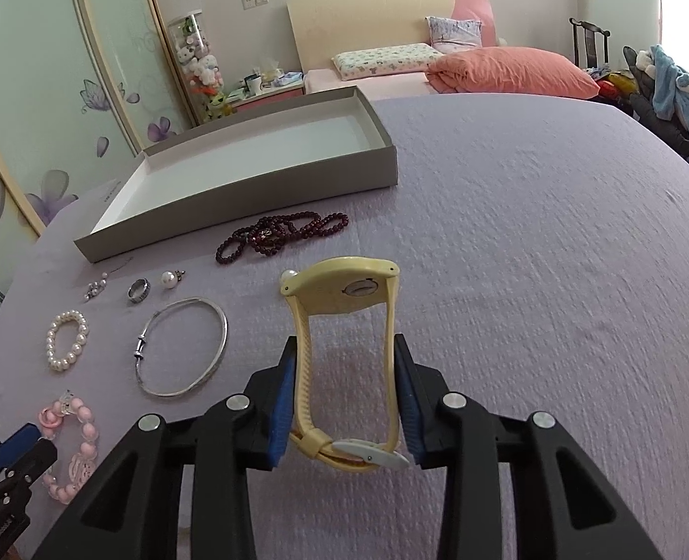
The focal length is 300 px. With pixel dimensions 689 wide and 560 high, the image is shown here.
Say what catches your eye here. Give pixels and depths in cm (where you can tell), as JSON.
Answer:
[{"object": "shallow grey box", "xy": [248, 209], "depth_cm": 22.8}, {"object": "yellow watch", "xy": [342, 287], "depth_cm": 11.8}, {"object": "dark red bead strand", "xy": [278, 237]}]

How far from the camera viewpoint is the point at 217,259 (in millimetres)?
205

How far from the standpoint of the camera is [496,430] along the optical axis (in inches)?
2.59

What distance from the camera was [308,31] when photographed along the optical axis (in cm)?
150.8

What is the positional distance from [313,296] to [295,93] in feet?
6.28

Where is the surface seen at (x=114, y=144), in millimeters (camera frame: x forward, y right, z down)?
(1021, -1097, -626)

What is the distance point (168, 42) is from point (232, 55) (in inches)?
20.09

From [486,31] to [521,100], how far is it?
209.2 centimetres

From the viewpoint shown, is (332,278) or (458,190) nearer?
(332,278)

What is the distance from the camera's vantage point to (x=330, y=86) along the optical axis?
1423mm

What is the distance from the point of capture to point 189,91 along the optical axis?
5.315 ft

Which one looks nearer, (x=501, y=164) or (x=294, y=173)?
(x=294, y=173)

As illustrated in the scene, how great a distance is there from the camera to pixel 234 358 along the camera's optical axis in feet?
0.51

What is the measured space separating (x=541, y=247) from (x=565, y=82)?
1.28 meters

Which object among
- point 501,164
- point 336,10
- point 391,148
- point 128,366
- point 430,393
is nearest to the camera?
point 430,393

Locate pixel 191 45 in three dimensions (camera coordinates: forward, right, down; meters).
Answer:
(1.320, -0.986, -1.484)

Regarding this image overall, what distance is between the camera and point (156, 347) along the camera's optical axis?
0.546 feet

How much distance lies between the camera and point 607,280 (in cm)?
14.1
